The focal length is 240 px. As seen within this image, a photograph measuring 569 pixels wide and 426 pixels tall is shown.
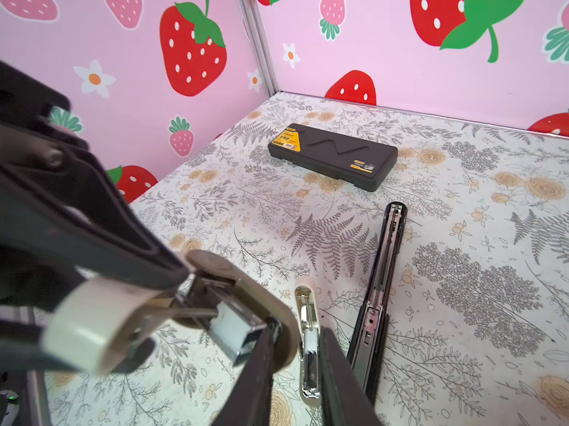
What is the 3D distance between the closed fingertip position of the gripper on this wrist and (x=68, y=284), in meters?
0.097

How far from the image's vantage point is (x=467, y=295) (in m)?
0.255

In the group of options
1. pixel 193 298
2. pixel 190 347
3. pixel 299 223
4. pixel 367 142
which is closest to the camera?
pixel 193 298

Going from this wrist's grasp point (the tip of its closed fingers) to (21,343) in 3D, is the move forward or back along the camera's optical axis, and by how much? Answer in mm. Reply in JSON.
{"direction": "back", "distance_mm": 25}

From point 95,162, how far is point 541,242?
0.418m

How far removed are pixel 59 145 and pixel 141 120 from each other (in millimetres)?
557

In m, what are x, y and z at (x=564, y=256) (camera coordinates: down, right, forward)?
(0.045, 0.310, 0.250)

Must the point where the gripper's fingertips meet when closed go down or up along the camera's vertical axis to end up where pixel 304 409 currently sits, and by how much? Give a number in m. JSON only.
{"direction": "down", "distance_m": 0.131}

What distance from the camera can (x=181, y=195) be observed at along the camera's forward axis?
1.704ft

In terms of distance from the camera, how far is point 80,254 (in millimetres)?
70

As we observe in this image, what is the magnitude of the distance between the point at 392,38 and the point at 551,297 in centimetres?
46.8

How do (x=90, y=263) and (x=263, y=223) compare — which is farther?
(x=263, y=223)

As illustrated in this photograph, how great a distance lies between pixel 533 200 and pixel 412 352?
25.6 centimetres

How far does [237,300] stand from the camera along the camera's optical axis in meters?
0.103

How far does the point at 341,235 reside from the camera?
347 mm

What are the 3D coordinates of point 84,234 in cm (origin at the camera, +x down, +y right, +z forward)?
(0.6, -5.7, 7.2)

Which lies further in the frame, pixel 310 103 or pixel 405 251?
pixel 310 103

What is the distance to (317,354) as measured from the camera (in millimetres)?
244

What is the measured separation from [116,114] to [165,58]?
0.162 m

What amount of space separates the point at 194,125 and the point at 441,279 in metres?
0.646

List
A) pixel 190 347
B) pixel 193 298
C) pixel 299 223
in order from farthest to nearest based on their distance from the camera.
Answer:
pixel 299 223, pixel 190 347, pixel 193 298

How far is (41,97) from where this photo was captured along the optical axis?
10.1cm

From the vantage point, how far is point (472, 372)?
216 mm

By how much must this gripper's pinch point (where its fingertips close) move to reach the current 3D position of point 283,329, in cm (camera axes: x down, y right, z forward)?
(-0.1, -0.4, 0.8)

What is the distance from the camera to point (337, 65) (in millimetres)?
578

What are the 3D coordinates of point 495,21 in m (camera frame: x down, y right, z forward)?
(-0.276, 0.326, 0.345)

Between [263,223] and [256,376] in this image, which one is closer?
[256,376]
